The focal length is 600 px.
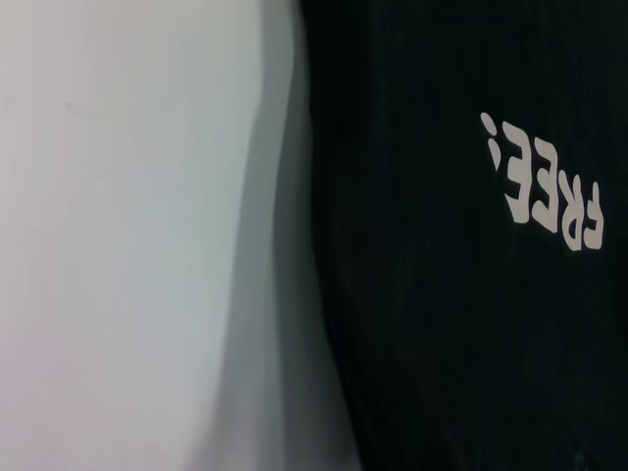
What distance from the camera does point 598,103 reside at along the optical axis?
0.433 metres

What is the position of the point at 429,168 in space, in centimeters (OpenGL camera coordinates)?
(5.1, 3.0, -25.1)

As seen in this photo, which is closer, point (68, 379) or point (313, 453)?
point (68, 379)

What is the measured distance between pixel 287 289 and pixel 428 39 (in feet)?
0.472

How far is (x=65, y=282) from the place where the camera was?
142mm

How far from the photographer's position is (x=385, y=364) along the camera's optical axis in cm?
20.2

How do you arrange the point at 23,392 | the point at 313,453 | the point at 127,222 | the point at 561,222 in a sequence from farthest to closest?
the point at 561,222 > the point at 313,453 > the point at 127,222 > the point at 23,392

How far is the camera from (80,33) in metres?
0.154

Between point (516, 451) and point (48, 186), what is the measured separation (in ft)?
0.775

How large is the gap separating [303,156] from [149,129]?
0.060 metres

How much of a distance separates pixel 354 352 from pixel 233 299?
0.047 m

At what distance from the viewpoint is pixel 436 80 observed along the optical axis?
0.269 meters

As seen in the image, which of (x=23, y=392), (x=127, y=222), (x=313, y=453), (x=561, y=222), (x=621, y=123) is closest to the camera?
(x=23, y=392)

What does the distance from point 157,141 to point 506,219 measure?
0.197 metres

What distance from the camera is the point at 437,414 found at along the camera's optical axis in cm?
22.5

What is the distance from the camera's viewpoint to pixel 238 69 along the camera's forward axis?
19.1 centimetres

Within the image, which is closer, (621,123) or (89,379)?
(89,379)

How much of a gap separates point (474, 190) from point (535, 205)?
71 millimetres

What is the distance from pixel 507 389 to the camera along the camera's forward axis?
11.01 inches

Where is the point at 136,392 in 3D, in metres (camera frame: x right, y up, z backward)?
(-0.043, -0.039, -0.151)

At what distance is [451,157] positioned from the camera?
268mm

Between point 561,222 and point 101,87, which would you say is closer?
point 101,87

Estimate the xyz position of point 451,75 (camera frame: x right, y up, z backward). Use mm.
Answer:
(68, 77, -282)
